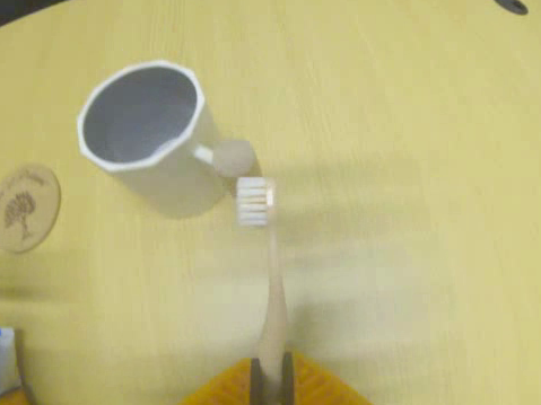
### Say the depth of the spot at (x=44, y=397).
21.3 cm

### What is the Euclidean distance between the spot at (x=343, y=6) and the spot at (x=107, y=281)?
39.7 cm

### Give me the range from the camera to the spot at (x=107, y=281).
25.0 cm

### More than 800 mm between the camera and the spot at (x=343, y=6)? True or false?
false

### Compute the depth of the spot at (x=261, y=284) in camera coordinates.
24.6 cm

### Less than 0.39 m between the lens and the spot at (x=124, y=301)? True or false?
true

